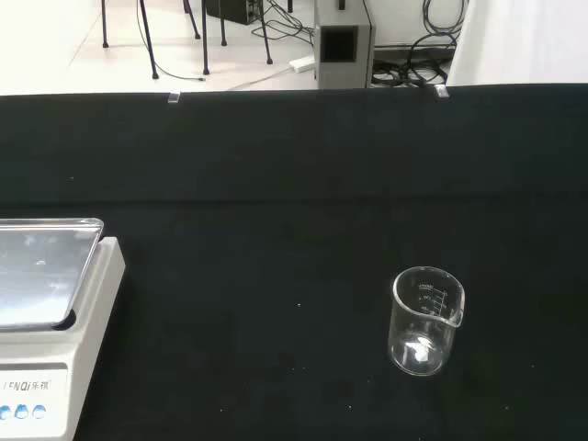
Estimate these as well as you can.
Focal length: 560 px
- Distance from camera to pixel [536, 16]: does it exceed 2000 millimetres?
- nope
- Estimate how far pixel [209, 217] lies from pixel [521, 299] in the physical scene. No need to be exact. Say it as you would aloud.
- four hundred fifteen millimetres
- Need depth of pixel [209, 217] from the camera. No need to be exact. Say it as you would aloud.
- seven hundred eighty millimetres
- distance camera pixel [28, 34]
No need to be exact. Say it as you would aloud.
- three thousand ninety-two millimetres
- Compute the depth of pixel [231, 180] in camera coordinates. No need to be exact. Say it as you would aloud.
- eight hundred forty-seven millimetres
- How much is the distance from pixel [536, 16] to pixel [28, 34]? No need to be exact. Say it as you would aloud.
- two thousand six hundred twenty-eight millimetres
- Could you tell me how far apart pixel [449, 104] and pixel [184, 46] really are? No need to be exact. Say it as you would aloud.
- two thousand two hundred forty-seven millimetres
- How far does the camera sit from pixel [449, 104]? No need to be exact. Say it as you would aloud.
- one thousand twenty-four millimetres
